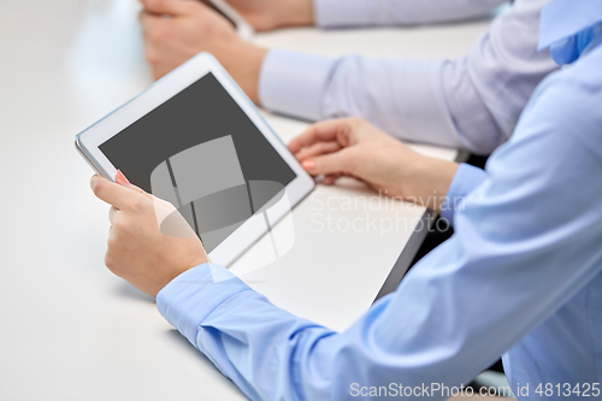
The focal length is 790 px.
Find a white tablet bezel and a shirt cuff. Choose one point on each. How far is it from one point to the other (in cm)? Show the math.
White tablet bezel: pixel (159, 99), depth ≈ 93.2 cm
Shirt cuff: pixel (196, 296), depth ≈ 86.6 cm
Gap across the image ≈ 23.0 cm
Depth gap = 93.2 - 86.6 = 6.6 cm
Total distance = √(gap across the image² + depth gap²) = √(23.0² + 6.6²) = 23.9 cm
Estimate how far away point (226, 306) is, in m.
0.858
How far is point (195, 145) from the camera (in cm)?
93.4
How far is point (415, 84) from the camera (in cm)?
120.7
